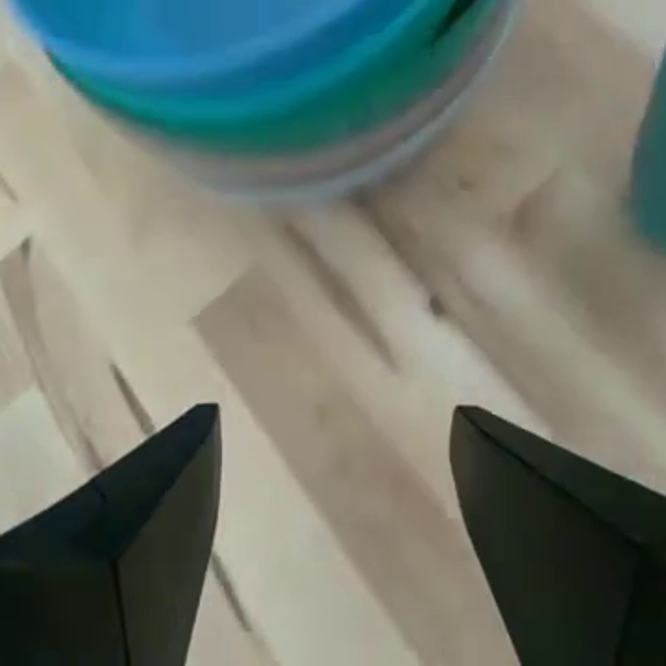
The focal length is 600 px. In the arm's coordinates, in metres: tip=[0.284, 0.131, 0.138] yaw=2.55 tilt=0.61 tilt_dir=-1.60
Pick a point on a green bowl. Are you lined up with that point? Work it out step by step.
Green bowl: at (328, 104)
Where the gripper would land if it went straight down: (434, 428)
Gap right in the image ≈ -0.015 m
Gap up in the image ≈ 0.092 m
Image right, in the arm's axes = (cos(yaw), sin(yaw)) = (cos(2.55), sin(2.55)) = (-0.830, 0.558)
Image up, in the arm's axes = (-sin(yaw), cos(yaw)) = (-0.558, -0.830)
Move = gap right * image right + gap up * image up = -0.015 * (-0.830, 0.558) + 0.092 * (-0.558, -0.830) = (-0.039, -0.085) m
Goal = tip + move = (0.284, 0.131) + (-0.039, -0.085) = (0.245, 0.046) m
Distance to move = sqrt((-0.039)^2 + (-0.085)^2) = 0.094 m
Lined up (within 0.02 m)? 0.094 >= 0.02, so no
